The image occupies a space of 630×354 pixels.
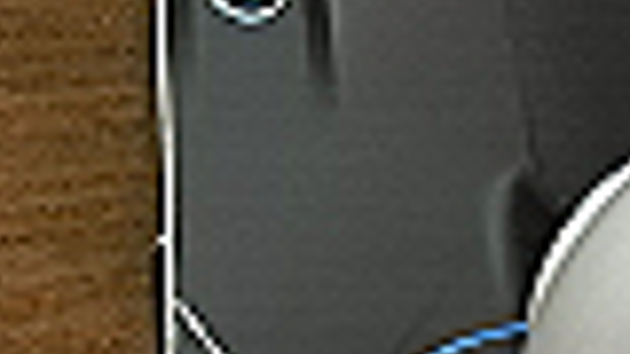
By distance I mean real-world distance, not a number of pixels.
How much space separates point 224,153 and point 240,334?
0.343 feet

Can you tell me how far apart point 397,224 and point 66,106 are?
0.43 m

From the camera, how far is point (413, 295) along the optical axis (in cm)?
41.2

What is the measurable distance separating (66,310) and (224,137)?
35.5 cm

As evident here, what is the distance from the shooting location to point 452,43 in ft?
1.50

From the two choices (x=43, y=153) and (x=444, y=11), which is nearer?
(x=444, y=11)

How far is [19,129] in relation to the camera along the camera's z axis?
2.341 ft

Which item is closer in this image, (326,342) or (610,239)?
(610,239)

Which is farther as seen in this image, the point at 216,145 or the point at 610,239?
the point at 216,145

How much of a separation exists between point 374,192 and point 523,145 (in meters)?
0.10

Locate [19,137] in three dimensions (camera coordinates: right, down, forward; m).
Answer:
(-0.277, -0.037, 0.713)

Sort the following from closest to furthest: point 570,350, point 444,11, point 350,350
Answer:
point 570,350
point 350,350
point 444,11

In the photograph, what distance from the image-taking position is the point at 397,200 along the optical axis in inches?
16.80

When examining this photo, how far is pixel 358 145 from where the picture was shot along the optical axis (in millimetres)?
435

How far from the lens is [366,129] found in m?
0.44

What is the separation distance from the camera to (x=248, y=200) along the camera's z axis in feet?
1.38

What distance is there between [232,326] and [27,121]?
411mm

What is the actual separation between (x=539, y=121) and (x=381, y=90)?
0.413 feet

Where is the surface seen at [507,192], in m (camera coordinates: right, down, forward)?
(0.120, 0.010, 0.433)

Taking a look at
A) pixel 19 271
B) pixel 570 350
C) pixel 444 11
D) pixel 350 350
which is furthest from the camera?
pixel 19 271

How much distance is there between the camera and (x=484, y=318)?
16.15 inches

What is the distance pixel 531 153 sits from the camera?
0.44m

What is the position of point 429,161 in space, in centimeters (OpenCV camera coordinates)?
(7.1, -1.0, 43.5)
